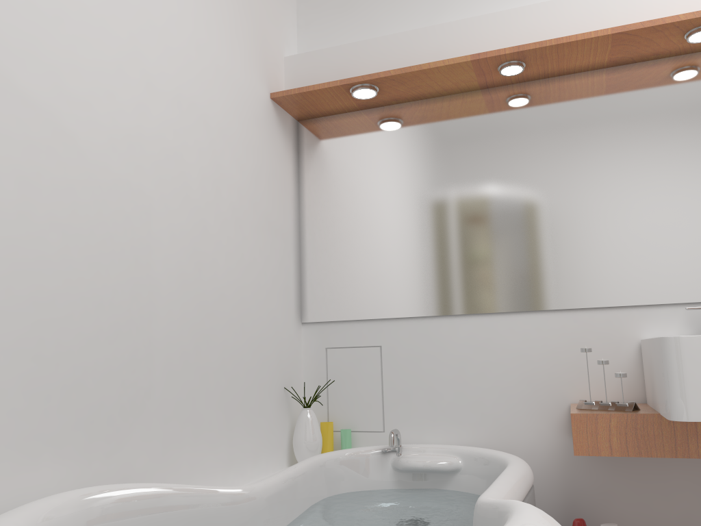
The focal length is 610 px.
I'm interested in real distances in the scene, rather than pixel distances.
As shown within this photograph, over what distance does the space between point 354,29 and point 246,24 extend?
56cm

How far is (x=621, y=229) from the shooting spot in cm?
216

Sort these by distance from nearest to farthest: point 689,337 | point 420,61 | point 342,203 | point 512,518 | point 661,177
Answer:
point 512,518, point 689,337, point 661,177, point 420,61, point 342,203

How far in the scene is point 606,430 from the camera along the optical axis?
1779 millimetres

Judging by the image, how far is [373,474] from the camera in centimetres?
216

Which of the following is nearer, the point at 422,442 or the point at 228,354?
the point at 228,354

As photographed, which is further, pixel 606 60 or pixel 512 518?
pixel 606 60

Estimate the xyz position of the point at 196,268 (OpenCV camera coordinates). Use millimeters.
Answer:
(-467, 16, 1847)

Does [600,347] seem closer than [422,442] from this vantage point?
Yes

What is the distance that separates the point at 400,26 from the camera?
2575 mm

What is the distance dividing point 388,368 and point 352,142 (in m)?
0.95

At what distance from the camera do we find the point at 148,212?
1.65 metres

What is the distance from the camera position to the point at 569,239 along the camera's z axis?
7.28ft

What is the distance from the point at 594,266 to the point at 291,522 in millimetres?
1351

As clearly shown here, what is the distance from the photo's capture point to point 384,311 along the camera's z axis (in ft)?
7.95

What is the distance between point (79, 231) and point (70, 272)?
0.10 metres

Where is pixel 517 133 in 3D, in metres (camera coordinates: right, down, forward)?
(0.64, -0.50, 2.34)

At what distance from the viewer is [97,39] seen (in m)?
1.52

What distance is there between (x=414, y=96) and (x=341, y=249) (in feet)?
2.25

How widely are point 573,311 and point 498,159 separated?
2.10ft

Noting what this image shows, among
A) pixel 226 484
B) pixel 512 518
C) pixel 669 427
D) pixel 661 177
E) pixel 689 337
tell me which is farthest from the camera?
pixel 661 177

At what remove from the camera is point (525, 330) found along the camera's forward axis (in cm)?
224

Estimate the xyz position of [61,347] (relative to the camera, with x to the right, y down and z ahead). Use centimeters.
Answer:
(-63, 19, 133)
